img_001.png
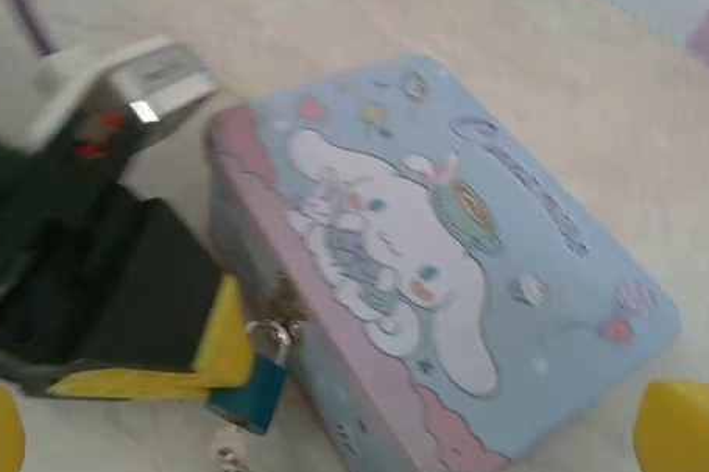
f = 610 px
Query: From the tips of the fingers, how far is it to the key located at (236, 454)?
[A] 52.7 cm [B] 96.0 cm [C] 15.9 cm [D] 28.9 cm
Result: C
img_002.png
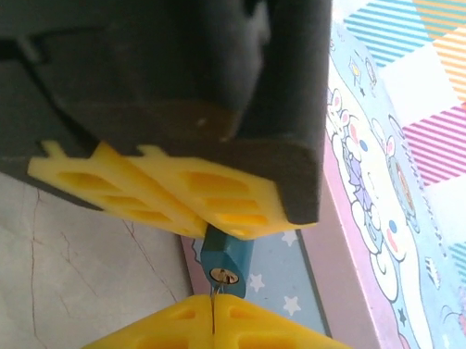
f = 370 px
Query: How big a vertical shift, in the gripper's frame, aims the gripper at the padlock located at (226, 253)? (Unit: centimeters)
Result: 1.5 cm up
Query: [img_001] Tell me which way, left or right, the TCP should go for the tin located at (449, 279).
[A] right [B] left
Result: A
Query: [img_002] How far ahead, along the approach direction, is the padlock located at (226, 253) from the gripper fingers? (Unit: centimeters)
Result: 0.7 cm
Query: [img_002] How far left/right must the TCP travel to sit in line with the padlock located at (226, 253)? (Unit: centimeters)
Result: 0.3 cm to the right
